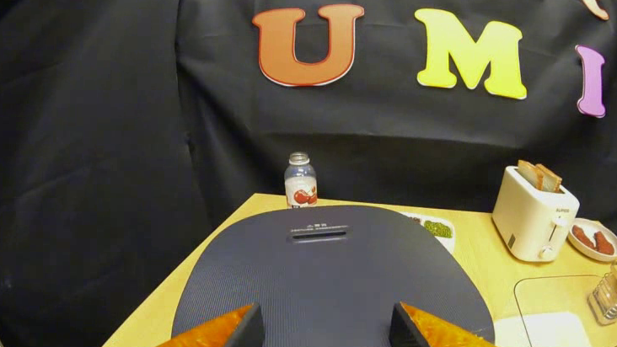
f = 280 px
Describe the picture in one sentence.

A large dark rounded object fills the middle of the view over a table holding a bottle, a white toaster with bread and a plate of food, with colorful letters on a black backdrop behind.

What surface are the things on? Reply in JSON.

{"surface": "table", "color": "light yellow wood tone"}

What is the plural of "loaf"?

The plural of "loaf" is "loaves".

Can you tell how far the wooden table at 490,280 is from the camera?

Around 35 centimeters.

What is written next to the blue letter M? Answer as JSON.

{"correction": "The letter M is yellow, not blue", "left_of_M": "U", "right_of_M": "I"}

